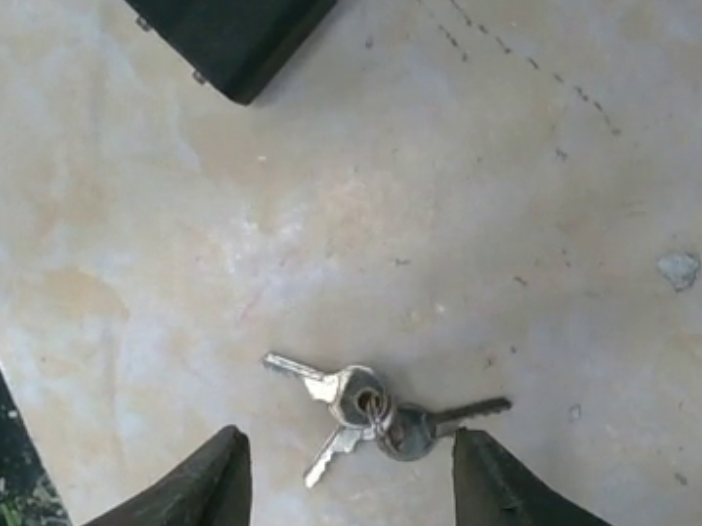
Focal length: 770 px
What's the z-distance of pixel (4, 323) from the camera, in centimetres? About 19.6 cm.
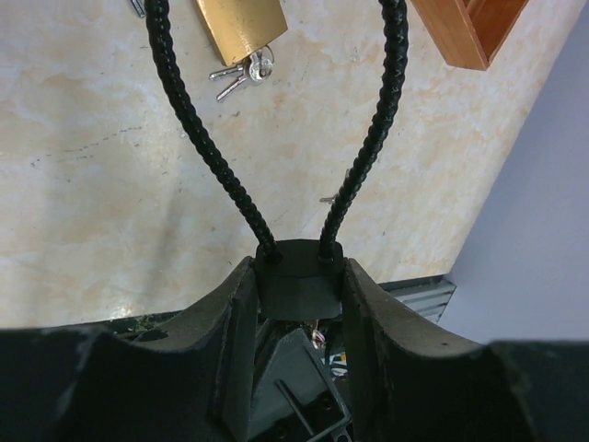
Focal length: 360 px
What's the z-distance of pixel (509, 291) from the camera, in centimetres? About 67.7 cm.
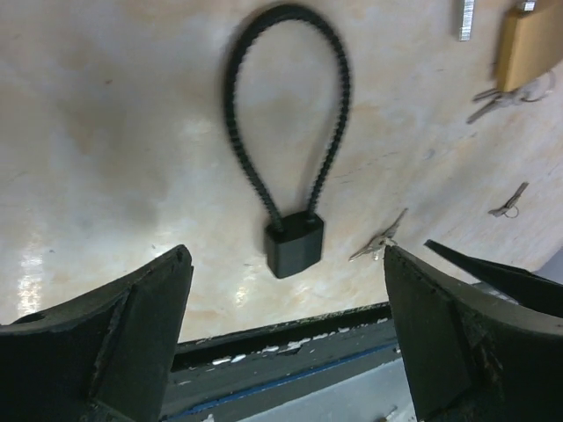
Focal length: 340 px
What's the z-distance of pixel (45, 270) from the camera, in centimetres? About 14.5 cm.
